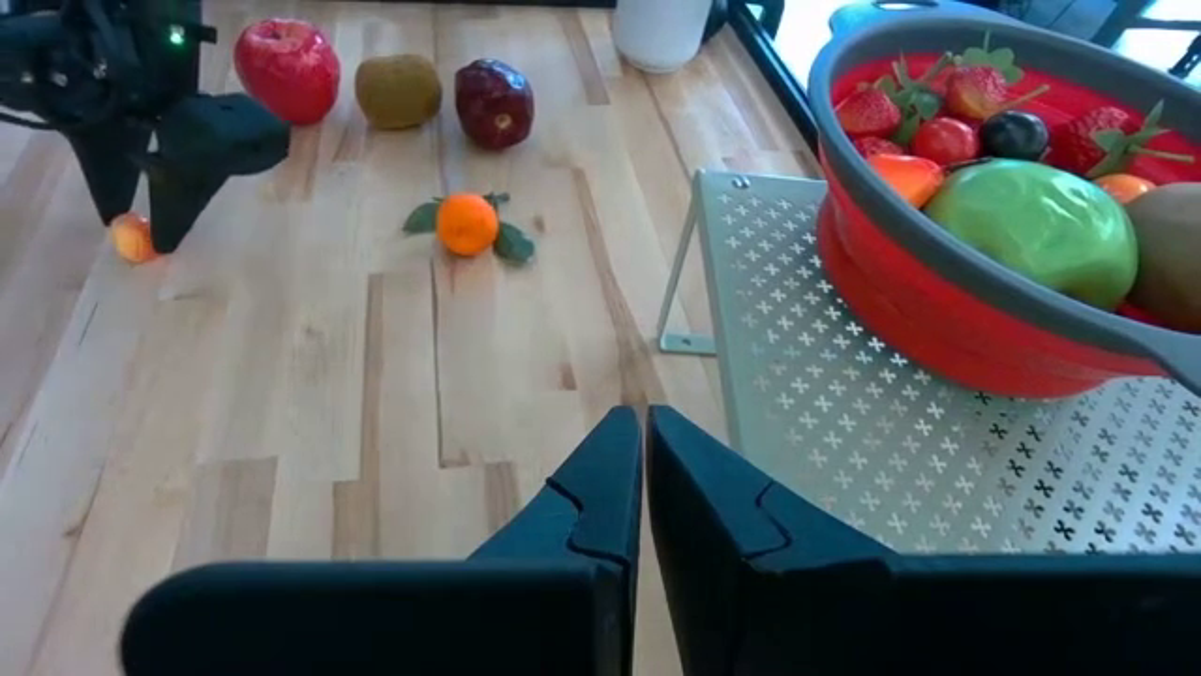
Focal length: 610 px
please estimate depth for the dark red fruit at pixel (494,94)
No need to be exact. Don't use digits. forty-nine centimetres
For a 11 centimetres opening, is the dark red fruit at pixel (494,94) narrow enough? yes
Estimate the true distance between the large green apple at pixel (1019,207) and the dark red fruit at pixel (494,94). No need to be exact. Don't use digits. thirty-nine centimetres
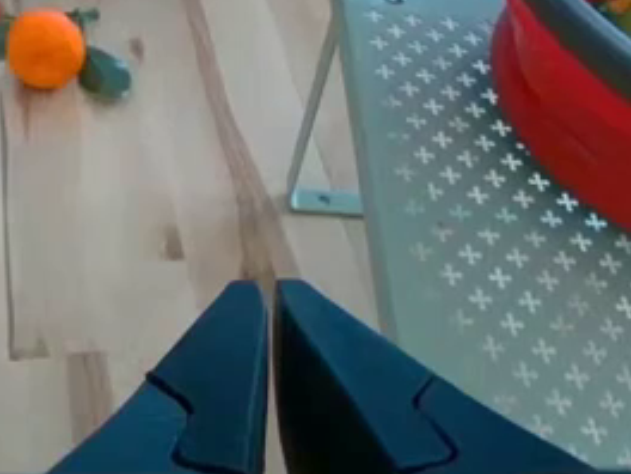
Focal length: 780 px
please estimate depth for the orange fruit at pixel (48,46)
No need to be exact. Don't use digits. forty-three centimetres
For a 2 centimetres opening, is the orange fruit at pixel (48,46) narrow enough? no
